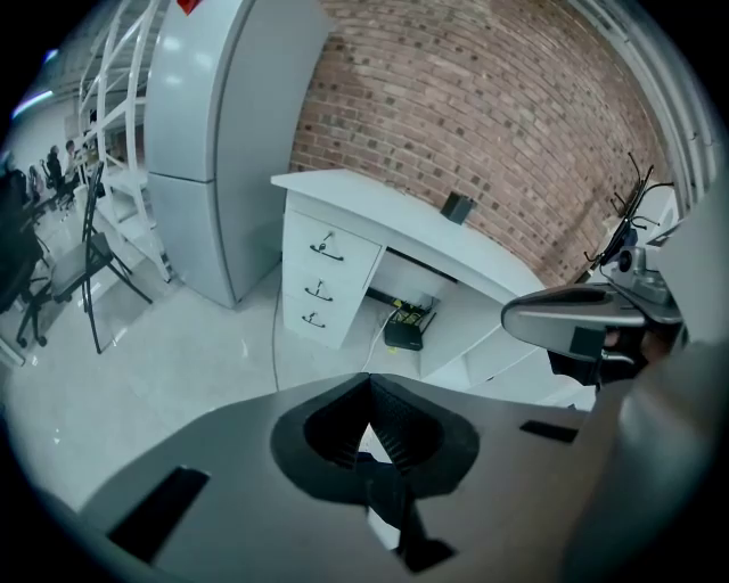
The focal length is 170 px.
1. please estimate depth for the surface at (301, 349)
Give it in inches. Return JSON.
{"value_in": 32.5}
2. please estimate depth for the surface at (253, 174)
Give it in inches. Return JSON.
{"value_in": 22.6}
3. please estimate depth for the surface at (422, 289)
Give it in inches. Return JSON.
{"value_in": 41.9}
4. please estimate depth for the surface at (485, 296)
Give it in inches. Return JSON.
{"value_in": 26.8}
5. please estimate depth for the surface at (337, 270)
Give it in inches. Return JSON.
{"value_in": 22.2}
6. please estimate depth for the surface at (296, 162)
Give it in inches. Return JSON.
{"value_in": 32.6}
